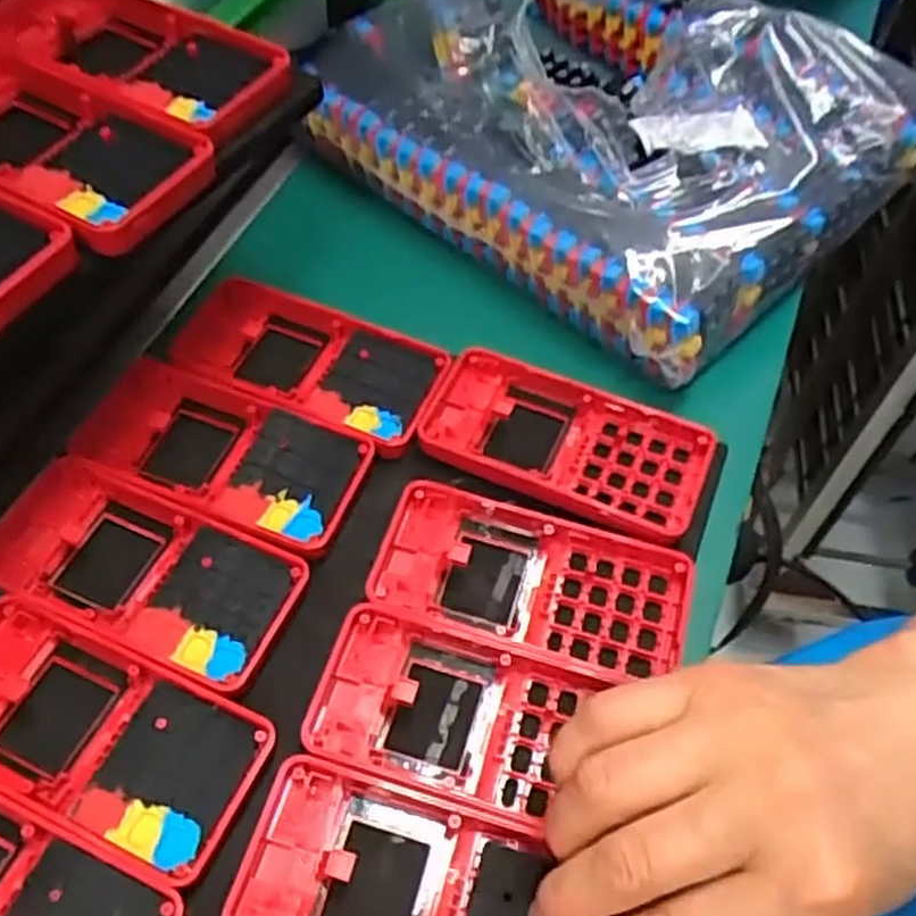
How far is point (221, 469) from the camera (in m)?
0.362
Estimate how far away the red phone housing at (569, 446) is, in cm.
37.7
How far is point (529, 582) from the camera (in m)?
0.331
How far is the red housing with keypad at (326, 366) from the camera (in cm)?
39.8
